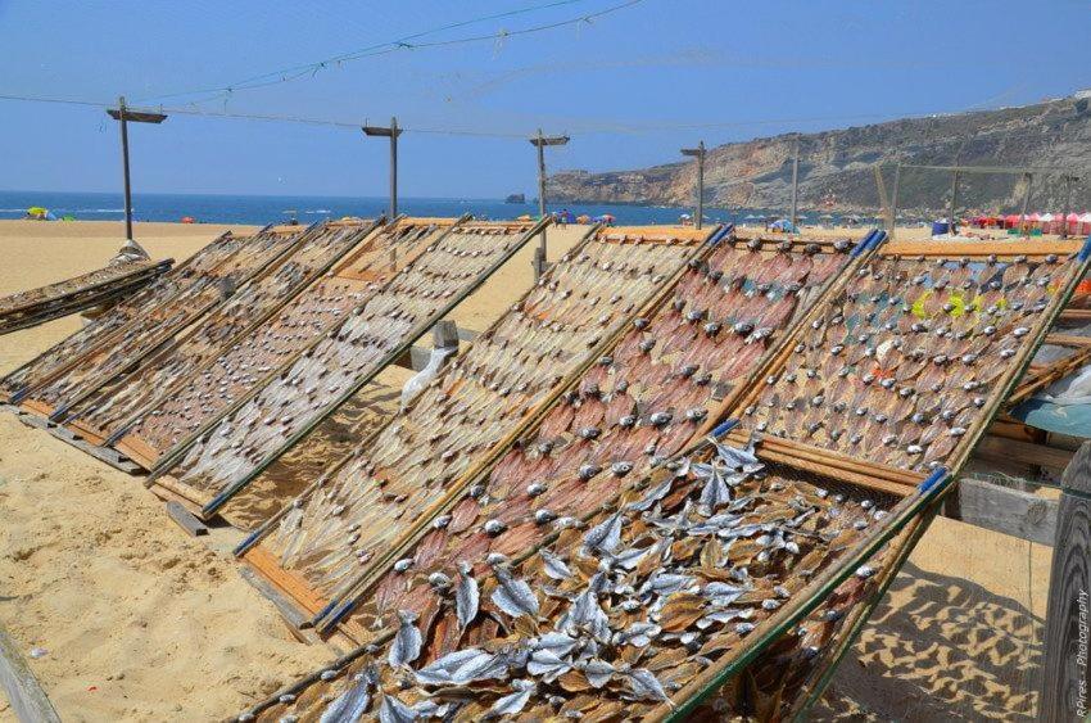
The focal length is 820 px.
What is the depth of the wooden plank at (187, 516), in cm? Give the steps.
Opposite edges: (166, 503), (205, 535)
Physical size ≈ 27.2 cm
Size in the image = sqrt((205 - 166)^2 + (535 - 503)^2) = 50 px
Distance = focal length * physical size / size in the image = 820 * 27.2 / 50 = 446.1 cm
